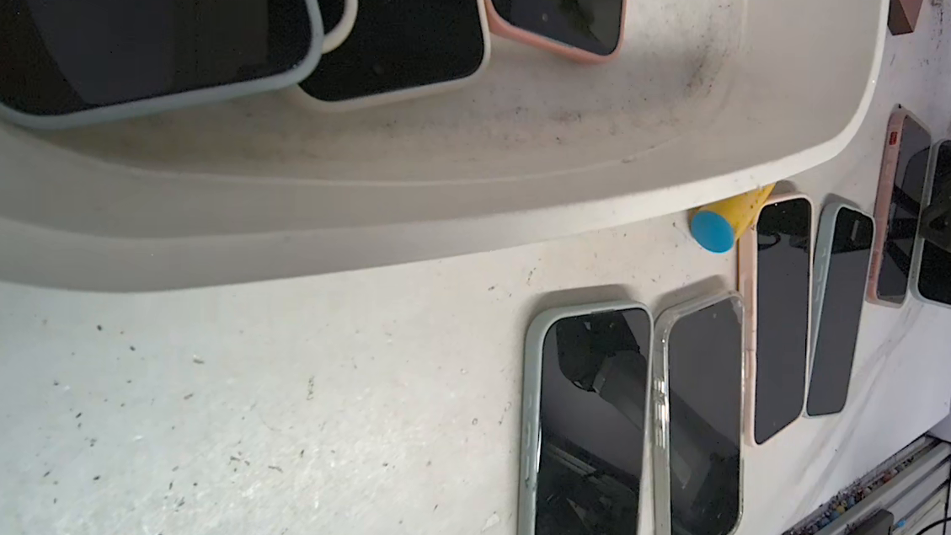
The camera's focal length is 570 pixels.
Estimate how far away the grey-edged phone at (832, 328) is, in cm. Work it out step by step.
True size ~ 15.0 cm
Opposite edges: (820, 414), (850, 207)
Size in the image = sqrt((850 - 820)**2 + (414 - 207)**2) = 209 px
Depth = focal length * true size / size in the image = 570 * 15.0 / 209 = 40.9 cm
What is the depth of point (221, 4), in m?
0.139
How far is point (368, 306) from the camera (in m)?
0.205
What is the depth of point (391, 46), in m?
0.187
